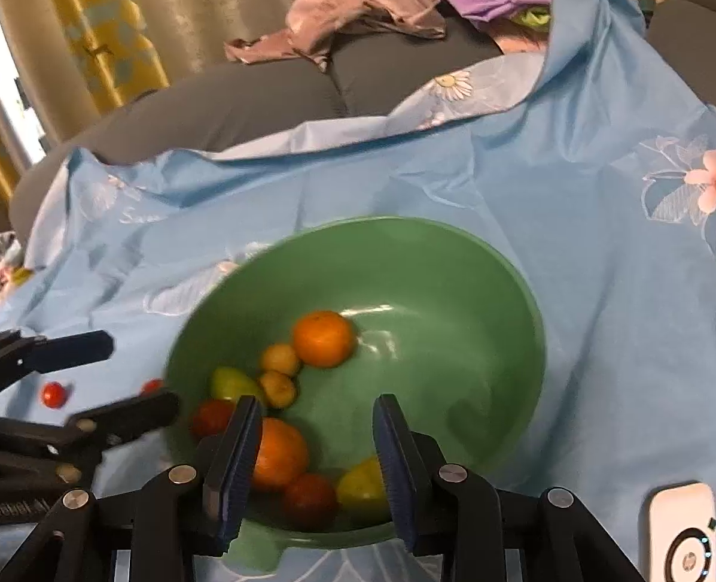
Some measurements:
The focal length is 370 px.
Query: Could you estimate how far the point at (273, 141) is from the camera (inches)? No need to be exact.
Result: 20 in.
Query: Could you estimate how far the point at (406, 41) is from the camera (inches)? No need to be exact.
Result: 19 in.
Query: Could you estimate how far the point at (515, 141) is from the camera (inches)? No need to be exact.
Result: 17 in.
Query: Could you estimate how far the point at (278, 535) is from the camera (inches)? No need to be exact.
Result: 4 in.
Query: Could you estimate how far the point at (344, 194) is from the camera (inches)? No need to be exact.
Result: 17 in.
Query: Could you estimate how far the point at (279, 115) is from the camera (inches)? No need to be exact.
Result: 21 in.
